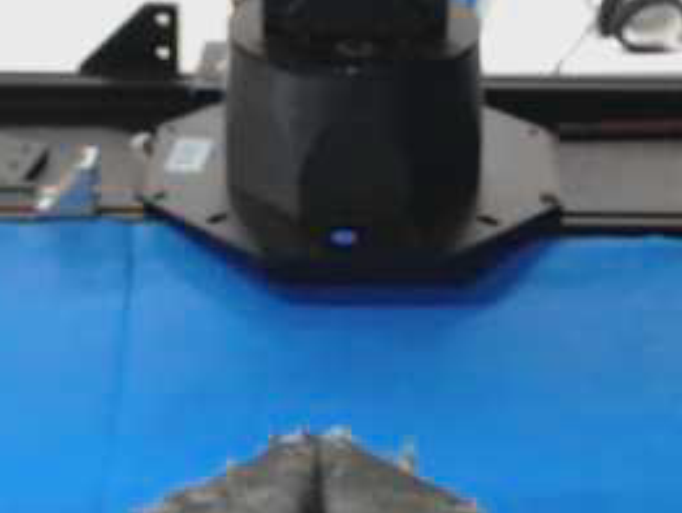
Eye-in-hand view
foreground pick, the spot at pixel (464,376) vs the spot at pixel (35,89):
The spot at pixel (464,376).
the spot at pixel (105,74) z-depth:
99.2cm.
lens-to-spot at pixel (162,318) distance:
77.8cm.
